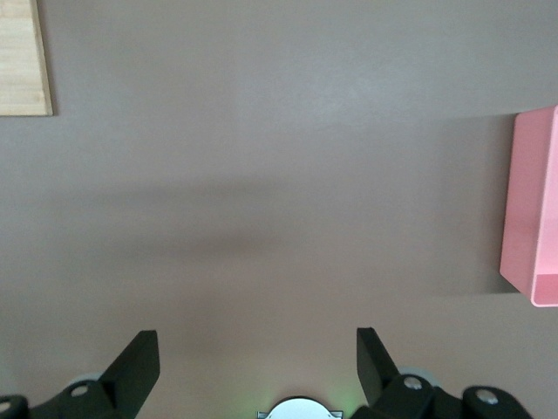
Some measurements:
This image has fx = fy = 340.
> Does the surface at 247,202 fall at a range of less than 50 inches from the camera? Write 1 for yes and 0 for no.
1
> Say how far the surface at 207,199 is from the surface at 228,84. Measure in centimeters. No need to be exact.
About 21 centimeters, straight-line.
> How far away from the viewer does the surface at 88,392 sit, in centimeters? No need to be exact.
Depth: 10 centimeters.
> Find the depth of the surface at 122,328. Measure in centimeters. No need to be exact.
It's 69 centimeters away.
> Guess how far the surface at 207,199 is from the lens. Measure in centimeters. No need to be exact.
It's 62 centimeters away.
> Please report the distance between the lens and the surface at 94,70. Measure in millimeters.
Maybe 578 millimeters.
